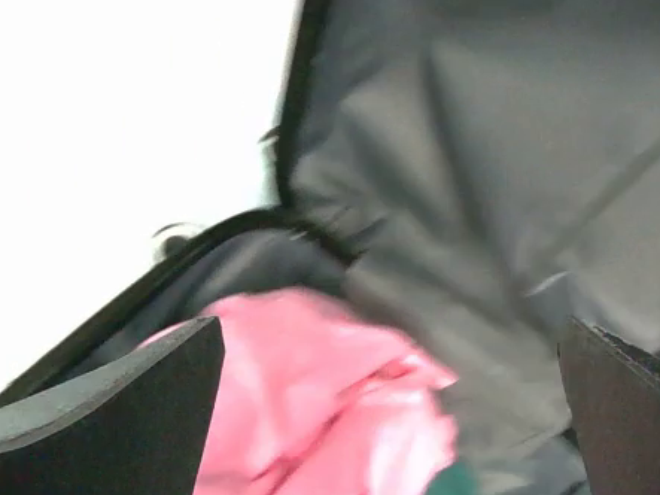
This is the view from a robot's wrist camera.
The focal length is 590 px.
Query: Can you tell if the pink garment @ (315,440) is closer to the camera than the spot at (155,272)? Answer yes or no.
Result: Yes
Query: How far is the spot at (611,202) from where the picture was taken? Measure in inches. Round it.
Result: About 15in.
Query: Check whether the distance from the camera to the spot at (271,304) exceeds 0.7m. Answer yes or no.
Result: No
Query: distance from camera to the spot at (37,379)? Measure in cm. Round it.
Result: Roughly 37cm from the viewpoint.
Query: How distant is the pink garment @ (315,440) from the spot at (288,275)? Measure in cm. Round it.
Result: ~17cm
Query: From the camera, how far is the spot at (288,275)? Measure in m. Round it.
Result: It's roughly 0.49m from the lens.
